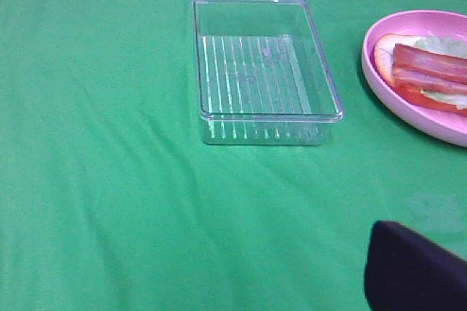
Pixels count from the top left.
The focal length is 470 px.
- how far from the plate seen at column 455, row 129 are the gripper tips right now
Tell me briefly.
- Right now, the plate seen at column 455, row 129 is 430 millimeters from the gripper tips.
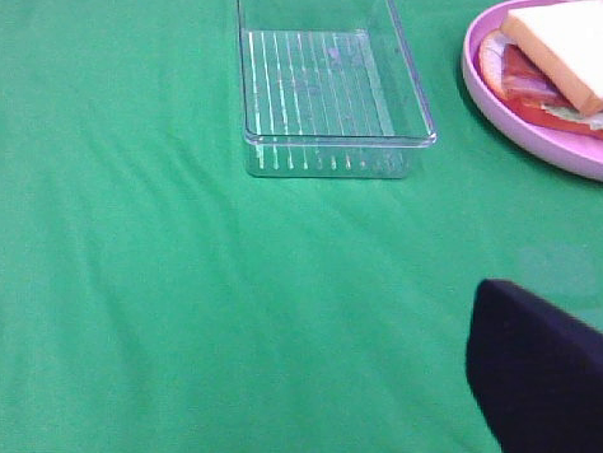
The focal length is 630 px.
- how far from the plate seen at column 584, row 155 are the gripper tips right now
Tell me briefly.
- Right now, the plate seen at column 584, row 155 is 429 millimeters from the gripper tips.
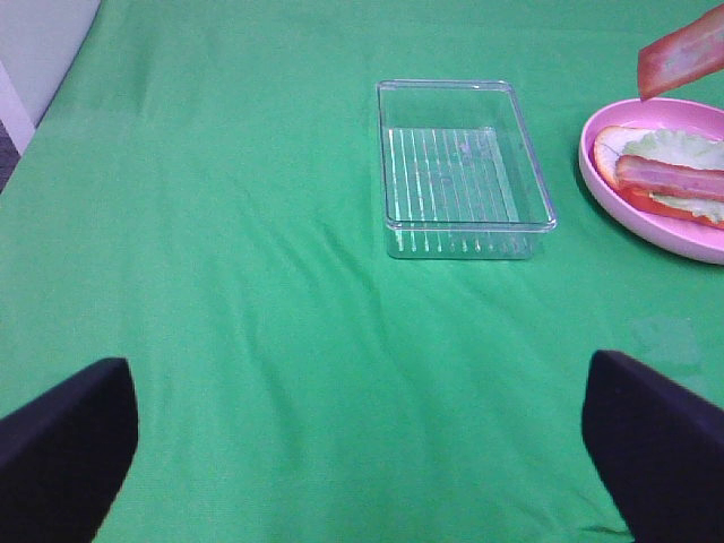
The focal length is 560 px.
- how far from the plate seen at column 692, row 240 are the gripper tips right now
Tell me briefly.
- Right now, the plate seen at column 692, row 240 is 431 millimeters from the gripper tips.
